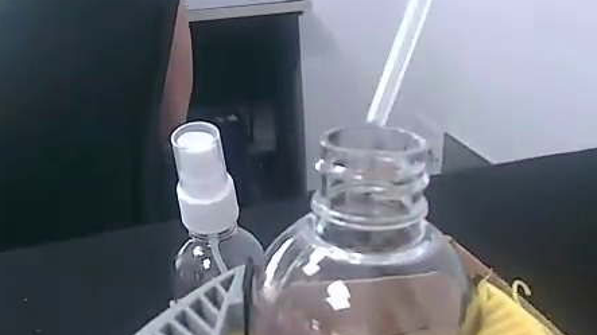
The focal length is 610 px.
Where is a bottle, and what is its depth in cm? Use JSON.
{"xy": [364, 306], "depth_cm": 9.9}
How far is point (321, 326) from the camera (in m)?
0.100
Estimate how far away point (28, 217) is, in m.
0.656
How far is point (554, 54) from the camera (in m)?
1.014
